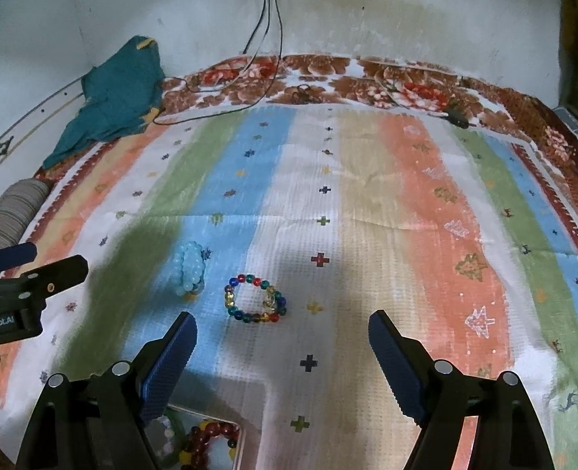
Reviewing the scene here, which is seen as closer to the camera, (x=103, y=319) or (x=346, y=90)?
(x=103, y=319)

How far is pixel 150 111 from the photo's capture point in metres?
0.690

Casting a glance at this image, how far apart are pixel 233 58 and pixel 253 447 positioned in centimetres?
107.4

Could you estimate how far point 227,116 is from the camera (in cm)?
59.3

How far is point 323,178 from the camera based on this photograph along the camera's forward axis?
386 mm

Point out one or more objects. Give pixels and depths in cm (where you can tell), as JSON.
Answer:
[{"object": "dark red bracelet", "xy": [203, 459]}, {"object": "pale blue bead bracelet", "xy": [189, 270]}, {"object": "multicoloured bead bracelet", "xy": [255, 299]}, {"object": "shallow box", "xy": [235, 467], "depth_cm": 14.6}, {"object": "teal garment", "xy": [119, 98], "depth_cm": 65.0}, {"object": "striped cloth", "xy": [371, 210], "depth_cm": 33.1}]

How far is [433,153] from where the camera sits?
17.03 inches

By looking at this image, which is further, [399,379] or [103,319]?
[103,319]

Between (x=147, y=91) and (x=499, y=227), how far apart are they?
1.041 m

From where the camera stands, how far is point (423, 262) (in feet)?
0.891

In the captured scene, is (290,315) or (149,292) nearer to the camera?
(290,315)

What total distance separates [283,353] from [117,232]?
32.0 centimetres

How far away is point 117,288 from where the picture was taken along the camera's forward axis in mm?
277

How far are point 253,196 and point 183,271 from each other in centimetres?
15.0

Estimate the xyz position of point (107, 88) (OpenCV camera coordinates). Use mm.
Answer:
(-684, -572, 683)

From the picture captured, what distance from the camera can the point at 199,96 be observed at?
717 mm

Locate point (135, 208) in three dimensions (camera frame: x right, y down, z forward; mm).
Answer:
(-261, -48, 384)

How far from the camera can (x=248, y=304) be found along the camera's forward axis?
260mm
